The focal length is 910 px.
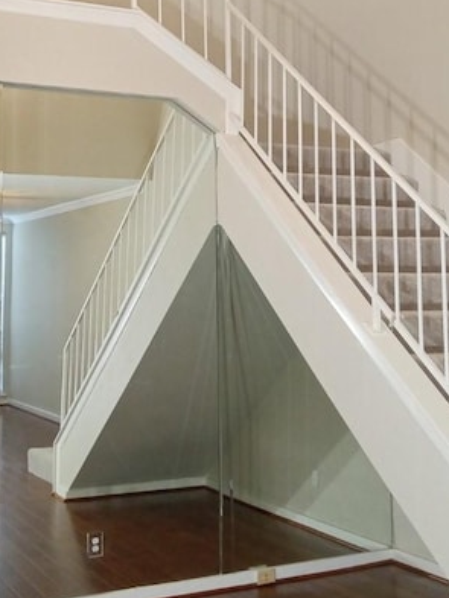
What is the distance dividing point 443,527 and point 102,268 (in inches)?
88.0

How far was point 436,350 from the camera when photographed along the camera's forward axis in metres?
3.87

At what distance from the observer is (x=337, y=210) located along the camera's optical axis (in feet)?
14.8

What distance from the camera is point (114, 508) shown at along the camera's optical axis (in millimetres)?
4895

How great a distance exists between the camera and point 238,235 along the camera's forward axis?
453 centimetres

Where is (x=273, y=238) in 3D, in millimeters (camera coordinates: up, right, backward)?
(282, 224, -4186)

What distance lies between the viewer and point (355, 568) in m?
5.22

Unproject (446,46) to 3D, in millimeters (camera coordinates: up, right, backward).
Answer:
(1375, 1211, -4846)

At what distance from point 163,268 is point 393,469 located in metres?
1.86

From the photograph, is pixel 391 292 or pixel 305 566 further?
pixel 305 566

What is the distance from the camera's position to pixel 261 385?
16.7 ft

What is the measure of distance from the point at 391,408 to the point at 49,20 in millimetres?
2408

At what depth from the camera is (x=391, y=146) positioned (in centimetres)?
526

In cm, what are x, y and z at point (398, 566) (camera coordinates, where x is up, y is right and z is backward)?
(-147, 96, -524)

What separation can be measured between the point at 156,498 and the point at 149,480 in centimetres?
10

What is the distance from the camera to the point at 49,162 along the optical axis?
4506mm

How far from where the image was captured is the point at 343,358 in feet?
12.1

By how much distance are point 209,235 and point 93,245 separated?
61 cm

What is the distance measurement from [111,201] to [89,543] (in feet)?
5.64
